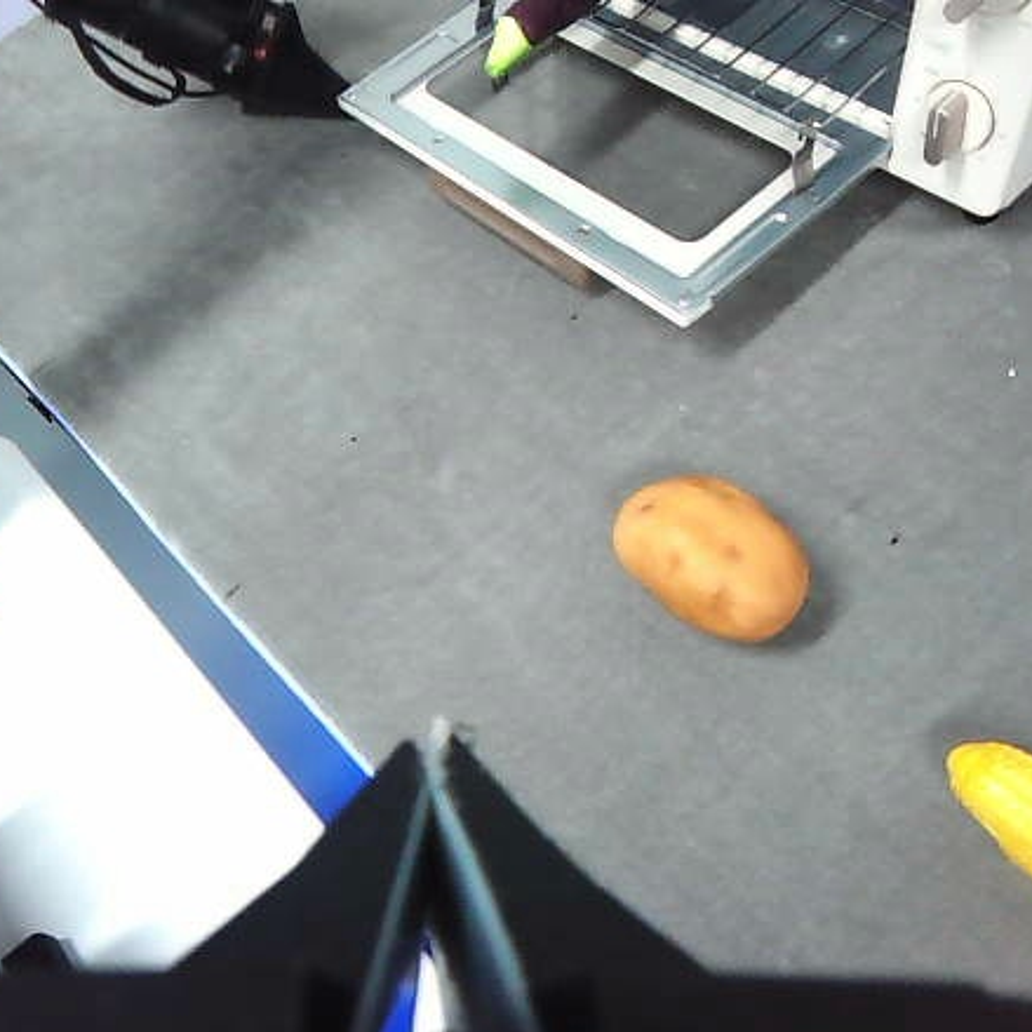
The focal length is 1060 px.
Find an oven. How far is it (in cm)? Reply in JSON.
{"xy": [675, 135], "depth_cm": 66.2}
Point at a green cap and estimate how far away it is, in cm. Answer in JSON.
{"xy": [506, 48], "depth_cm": 58.5}
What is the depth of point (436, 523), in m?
0.554
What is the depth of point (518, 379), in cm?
59.1
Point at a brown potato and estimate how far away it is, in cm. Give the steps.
Pixel: (694, 539)
Edges: (640, 489), (789, 622)
Apparent size = √((789 - 640)² + (622 - 489)²) = 200 px
Real size ≈ 8.9 cm
Distance from the camera = focal length · real size / apparent size = 1060 · 8.9 / 200 = 47.2 cm
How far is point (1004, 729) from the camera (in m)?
0.451
